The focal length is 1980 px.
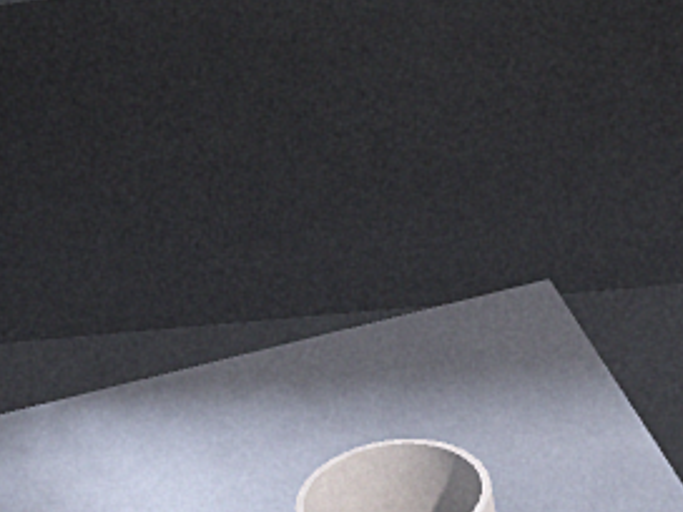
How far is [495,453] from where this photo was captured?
90.2cm

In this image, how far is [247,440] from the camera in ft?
3.090

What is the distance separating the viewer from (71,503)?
919 millimetres

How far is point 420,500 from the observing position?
773 mm

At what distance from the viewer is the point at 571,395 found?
93.2 cm
